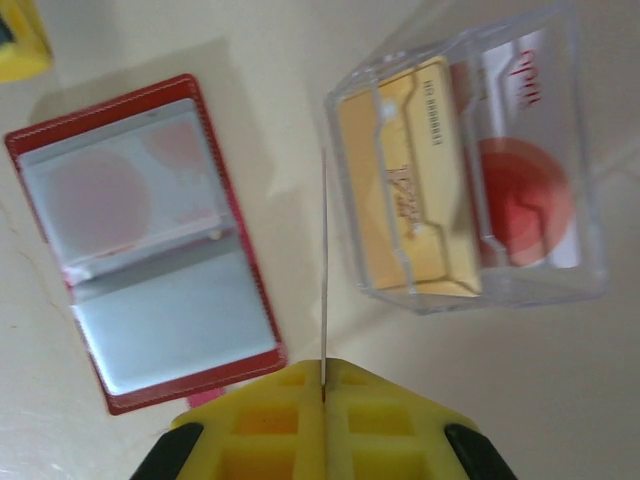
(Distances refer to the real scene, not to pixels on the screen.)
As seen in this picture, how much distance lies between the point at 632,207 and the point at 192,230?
0.22m

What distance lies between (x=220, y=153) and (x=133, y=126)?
43 mm

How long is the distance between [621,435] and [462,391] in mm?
89

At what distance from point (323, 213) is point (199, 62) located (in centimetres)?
9.7

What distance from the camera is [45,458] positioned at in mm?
224

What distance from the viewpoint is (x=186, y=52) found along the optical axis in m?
0.19

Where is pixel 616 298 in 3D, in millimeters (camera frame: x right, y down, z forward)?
(155, 30, 202)

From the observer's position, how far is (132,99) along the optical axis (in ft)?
0.63

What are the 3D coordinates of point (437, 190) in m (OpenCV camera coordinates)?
(0.048, -0.020, 0.157)

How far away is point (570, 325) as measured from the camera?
0.670ft

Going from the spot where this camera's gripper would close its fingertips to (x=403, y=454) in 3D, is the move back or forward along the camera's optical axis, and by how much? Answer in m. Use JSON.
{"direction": "back", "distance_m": 0.036}

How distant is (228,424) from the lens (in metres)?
0.06

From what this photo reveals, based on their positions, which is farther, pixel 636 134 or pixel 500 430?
pixel 500 430

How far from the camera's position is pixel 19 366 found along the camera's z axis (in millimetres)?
218

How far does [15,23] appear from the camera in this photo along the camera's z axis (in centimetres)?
14.0

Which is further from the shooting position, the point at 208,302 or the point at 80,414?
the point at 80,414

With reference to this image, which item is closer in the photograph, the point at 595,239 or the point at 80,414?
the point at 595,239

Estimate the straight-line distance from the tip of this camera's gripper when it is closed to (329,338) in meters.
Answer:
0.12

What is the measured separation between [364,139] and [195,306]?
0.12 m

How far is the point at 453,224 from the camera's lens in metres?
0.16

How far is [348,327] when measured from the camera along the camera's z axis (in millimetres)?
208

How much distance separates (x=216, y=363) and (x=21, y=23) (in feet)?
0.54

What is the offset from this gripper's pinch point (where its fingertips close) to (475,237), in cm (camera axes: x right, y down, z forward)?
(6.0, -3.5, 5.9)

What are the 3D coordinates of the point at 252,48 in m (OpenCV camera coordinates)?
(-0.032, -0.094, 0.192)

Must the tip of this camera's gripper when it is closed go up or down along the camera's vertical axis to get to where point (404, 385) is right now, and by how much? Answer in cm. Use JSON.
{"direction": "down", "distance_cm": 4.5}
